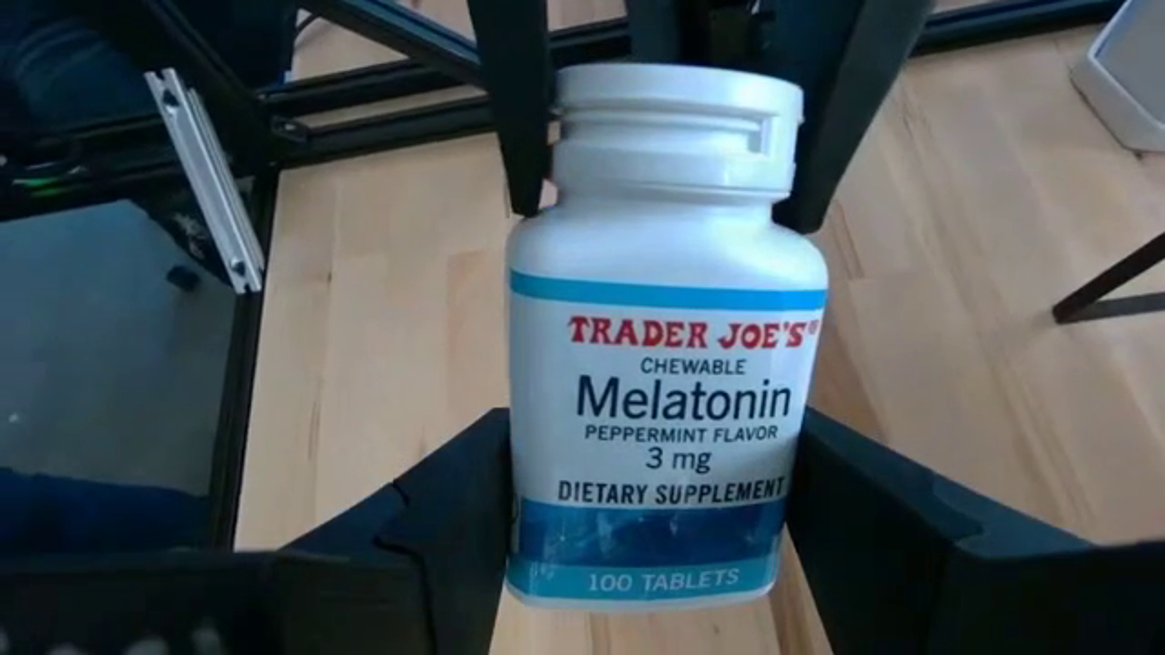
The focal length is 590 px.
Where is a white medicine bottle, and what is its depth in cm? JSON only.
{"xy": [668, 288], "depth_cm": 7.7}
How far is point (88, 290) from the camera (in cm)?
152.3
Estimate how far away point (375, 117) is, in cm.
46.1
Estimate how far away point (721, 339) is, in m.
0.08
